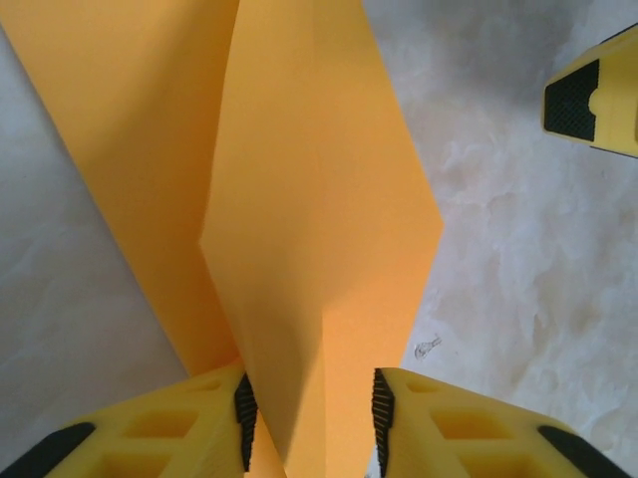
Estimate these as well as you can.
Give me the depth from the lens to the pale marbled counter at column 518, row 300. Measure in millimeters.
176 mm or so.
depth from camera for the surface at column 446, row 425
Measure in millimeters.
Close to 70 mm.
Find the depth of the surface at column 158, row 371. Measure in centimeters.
Close to 10 cm.
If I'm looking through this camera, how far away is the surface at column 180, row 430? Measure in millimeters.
It's 70 mm away.
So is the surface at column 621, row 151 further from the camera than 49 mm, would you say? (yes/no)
yes
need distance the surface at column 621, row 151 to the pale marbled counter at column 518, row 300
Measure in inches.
roughly 3 in
